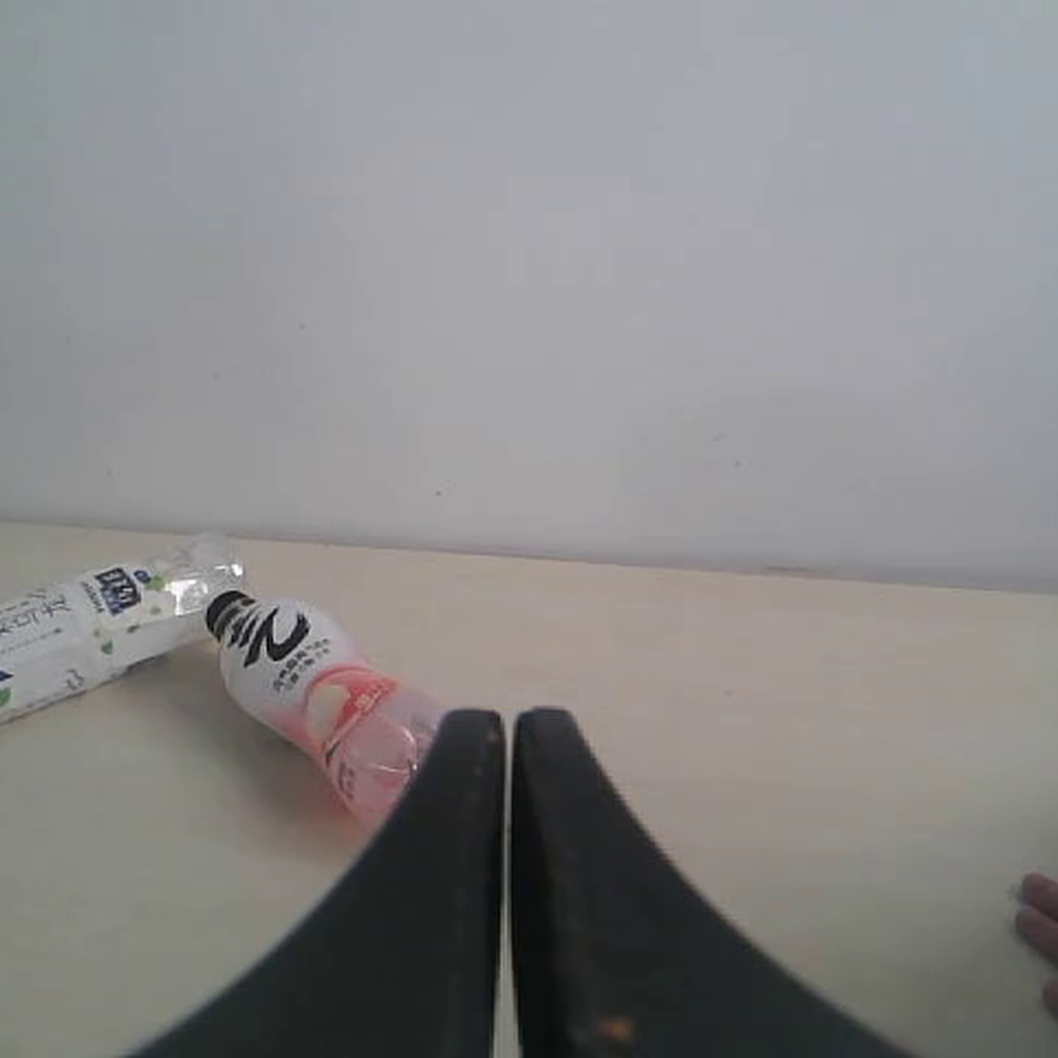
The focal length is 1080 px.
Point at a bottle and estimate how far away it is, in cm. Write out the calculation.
Pixel: (69, 638)
Endpoints: (36, 592), (74, 693)
Apparent span = √((74 - 36)² + (693 - 592)²) = 108 px
True span ≈ 6.1 cm
Depth = focal length × true span / apparent span = 1080 × 6.1 / 108 = 61.0 cm
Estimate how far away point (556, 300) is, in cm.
71.0
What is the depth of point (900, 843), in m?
0.548
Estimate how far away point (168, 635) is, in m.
0.650
